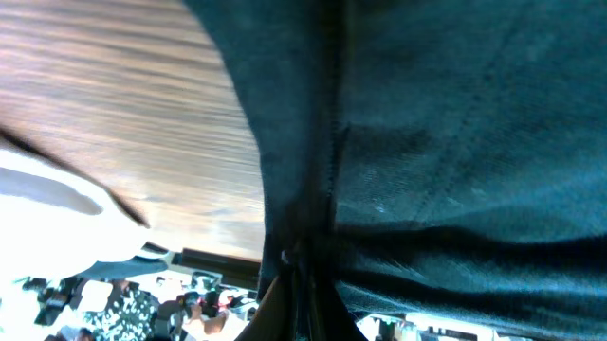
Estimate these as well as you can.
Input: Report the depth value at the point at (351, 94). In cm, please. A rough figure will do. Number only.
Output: 6
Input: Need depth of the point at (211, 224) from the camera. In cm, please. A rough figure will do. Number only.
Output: 20
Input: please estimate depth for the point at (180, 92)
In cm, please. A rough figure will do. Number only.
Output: 7
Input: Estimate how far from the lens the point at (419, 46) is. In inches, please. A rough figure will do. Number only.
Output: 2
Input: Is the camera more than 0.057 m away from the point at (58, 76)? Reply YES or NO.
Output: YES
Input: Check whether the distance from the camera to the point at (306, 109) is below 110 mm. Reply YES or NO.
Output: YES
